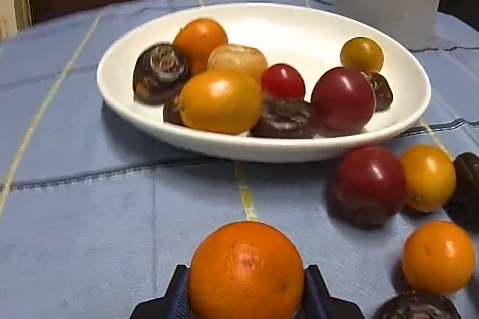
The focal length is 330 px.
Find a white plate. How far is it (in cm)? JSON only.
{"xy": [302, 37], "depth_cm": 30.8}
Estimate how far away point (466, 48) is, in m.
0.362
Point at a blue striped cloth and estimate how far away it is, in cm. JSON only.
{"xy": [101, 212], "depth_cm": 16.8}
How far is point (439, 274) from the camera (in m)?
0.119
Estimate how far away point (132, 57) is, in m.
0.250
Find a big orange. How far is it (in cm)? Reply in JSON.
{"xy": [246, 275], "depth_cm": 10.2}
